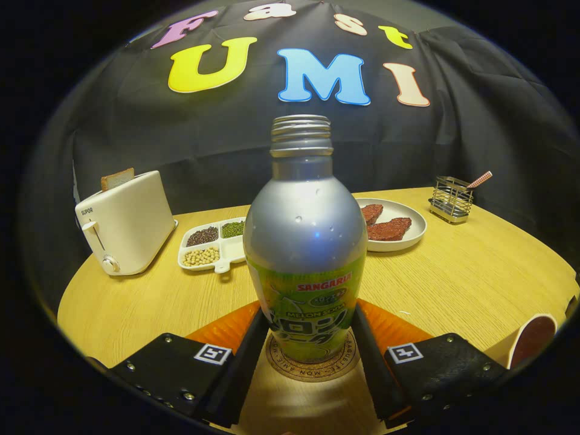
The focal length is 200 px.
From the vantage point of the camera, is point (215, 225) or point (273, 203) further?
point (215, 225)

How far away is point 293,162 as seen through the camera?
0.08m

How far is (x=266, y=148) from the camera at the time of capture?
0.58 meters

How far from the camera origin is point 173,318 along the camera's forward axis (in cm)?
18.6

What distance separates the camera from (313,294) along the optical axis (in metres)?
0.08

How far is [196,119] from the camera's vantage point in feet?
1.62

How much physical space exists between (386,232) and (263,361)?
0.29m

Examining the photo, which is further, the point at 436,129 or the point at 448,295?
the point at 436,129

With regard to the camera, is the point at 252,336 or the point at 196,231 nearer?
the point at 252,336

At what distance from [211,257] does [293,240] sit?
0.860 ft

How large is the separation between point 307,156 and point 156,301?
0.29 m

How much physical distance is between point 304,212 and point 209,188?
58.0cm

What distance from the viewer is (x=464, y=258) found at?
9.20 inches

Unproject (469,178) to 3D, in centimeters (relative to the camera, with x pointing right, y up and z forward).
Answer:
(86.3, 23.6, 65.0)

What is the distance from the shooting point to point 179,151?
0.52 meters

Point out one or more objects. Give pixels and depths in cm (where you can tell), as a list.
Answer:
- green label (310, 310): 8.6 cm
- round cork coaster (310, 370): 12.0 cm
- cream toaster (127, 223)
- small wire rack (452, 200)

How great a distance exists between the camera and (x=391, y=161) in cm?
71.5

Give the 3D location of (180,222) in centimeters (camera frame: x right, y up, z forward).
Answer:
(-28.7, -1.1, 46.5)
